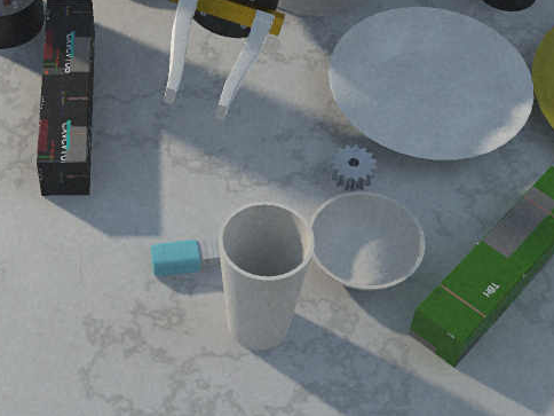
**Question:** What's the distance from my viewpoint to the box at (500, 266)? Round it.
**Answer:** Looks like 93 cm.

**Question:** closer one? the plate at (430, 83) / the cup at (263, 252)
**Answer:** The cup is closest.

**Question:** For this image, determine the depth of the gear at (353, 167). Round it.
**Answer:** Roughly 101 cm from the viewpoint.

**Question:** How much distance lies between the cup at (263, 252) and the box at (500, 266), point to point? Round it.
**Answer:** Roughly 18 cm.

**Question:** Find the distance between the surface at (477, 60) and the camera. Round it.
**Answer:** It's about 110 cm away.

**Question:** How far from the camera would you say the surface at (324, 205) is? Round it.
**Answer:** Maybe 97 cm.

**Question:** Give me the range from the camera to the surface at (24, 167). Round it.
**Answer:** About 101 cm.

